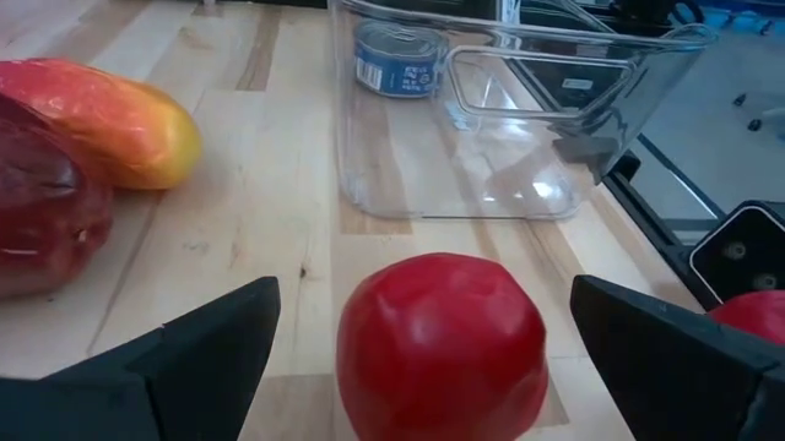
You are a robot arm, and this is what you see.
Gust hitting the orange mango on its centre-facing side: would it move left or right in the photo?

left

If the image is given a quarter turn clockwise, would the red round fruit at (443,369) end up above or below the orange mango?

below

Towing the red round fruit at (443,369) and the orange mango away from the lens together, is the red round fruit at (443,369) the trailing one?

yes

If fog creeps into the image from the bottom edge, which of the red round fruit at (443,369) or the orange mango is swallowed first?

the red round fruit

